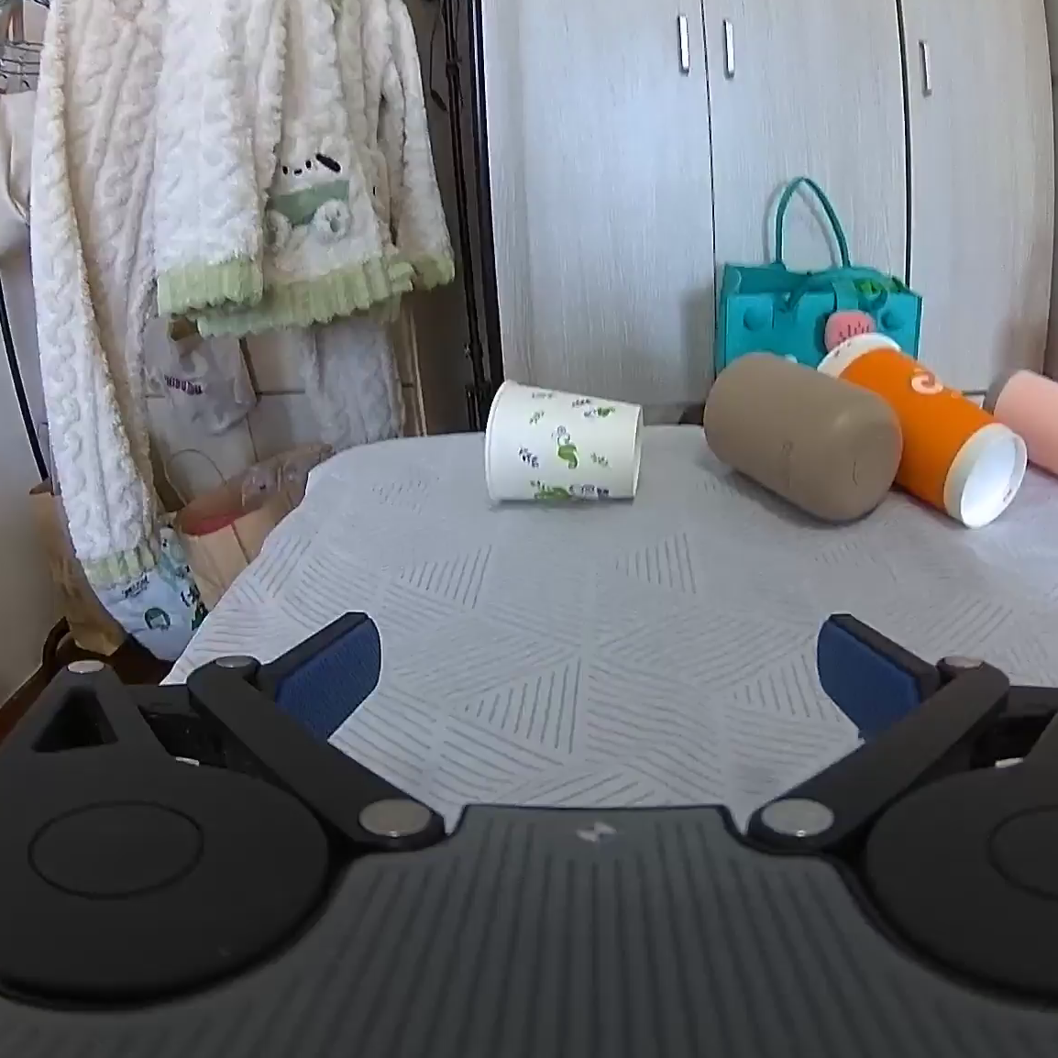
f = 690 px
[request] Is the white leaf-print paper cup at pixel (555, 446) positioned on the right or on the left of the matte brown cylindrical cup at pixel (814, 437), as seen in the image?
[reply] Left.
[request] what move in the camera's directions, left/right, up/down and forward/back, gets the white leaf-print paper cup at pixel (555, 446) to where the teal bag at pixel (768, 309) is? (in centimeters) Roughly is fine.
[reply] 26cm right, 19cm up and 52cm forward.
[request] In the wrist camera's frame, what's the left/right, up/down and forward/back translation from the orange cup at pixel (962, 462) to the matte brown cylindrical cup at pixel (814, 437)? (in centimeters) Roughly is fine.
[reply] 9cm left, 1cm up and 1cm forward.
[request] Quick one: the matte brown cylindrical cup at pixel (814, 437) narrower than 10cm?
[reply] Yes.
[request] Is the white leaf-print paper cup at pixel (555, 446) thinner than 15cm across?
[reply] Yes.
